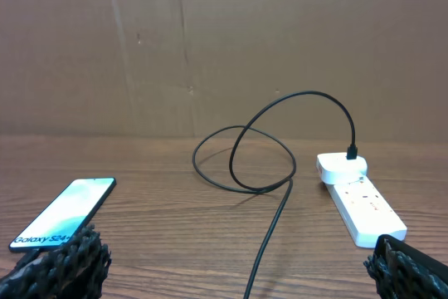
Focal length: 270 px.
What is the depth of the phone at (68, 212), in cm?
41.3
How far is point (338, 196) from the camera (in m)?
0.391
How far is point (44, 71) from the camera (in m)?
0.623
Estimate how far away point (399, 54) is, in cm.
53.2
